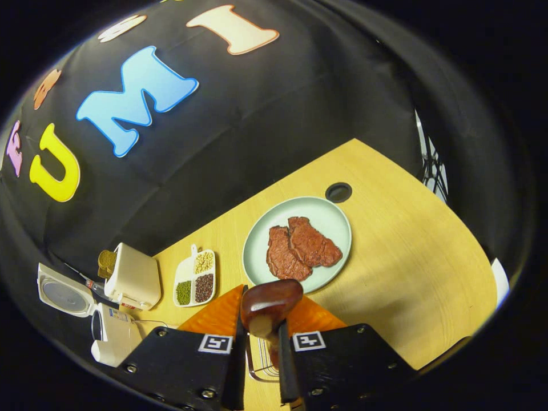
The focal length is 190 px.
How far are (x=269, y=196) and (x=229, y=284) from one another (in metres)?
0.251

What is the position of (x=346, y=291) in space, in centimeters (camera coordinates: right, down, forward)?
(10.4, 13.4, 21.8)

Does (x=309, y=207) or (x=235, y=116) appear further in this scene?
(x=235, y=116)

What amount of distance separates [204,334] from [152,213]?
619mm

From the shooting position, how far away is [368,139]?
482 millimetres

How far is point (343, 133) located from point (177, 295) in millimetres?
693

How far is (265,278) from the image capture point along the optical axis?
0.292 meters

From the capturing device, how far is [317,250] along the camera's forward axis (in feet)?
0.874

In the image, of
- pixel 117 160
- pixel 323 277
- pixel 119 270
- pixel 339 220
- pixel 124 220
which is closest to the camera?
pixel 323 277

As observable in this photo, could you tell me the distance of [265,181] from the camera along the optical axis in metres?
0.563

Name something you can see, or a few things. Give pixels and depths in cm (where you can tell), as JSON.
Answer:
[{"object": "wooden spoon", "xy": [270, 306], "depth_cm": 7.5}, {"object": "wire chopstick holder", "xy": [265, 365]}]

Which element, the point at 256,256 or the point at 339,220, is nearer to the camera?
the point at 339,220

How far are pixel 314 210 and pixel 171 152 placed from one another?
0.422m

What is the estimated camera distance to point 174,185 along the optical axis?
0.508 m

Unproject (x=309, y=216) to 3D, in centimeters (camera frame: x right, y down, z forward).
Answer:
(6.5, 2.2, 33.3)

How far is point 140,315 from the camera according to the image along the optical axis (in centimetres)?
38.7

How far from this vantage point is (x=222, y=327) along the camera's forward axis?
0.075 m

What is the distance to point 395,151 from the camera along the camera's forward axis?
47.4 cm
